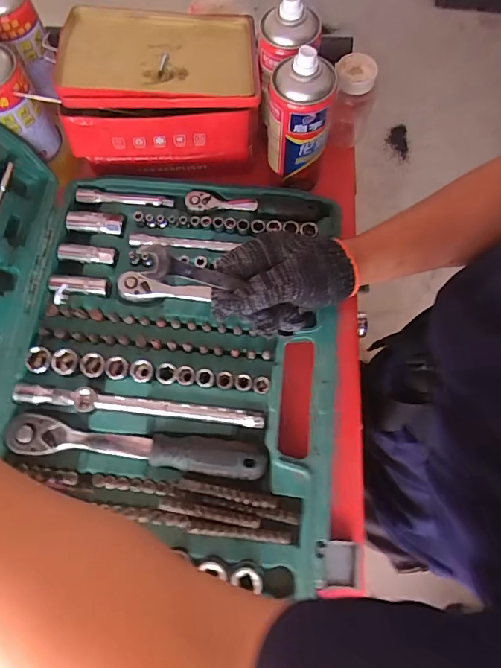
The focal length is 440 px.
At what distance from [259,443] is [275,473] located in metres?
0.03

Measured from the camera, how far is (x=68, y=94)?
16.17 inches

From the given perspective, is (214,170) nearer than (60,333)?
No

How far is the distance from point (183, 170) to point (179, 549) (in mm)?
421

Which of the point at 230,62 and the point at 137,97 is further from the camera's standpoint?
the point at 230,62

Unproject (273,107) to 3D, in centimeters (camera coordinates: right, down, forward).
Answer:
(2.3, -22.0, 41.1)

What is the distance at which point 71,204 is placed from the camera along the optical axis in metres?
0.51

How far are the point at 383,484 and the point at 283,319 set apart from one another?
26.2cm

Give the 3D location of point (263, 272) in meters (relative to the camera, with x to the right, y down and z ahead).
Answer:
(0.012, -0.054, 0.377)

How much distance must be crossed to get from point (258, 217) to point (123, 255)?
158 millimetres

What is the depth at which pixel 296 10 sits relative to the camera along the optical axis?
400 millimetres

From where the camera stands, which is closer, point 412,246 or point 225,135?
point 412,246

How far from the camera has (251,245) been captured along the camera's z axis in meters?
0.38

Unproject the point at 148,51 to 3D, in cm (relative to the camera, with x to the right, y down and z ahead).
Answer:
(-11.4, -31.5, 46.1)

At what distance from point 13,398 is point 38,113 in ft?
0.99

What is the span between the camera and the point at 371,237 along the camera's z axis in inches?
16.54

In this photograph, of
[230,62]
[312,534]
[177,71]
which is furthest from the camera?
[230,62]

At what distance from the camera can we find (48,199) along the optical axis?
1.613 feet

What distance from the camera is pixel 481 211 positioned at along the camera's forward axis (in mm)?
416

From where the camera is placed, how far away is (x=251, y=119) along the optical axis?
465mm

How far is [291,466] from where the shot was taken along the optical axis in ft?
1.38

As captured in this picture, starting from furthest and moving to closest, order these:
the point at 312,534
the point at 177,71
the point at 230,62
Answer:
the point at 230,62 > the point at 177,71 > the point at 312,534

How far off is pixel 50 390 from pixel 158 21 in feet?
1.42
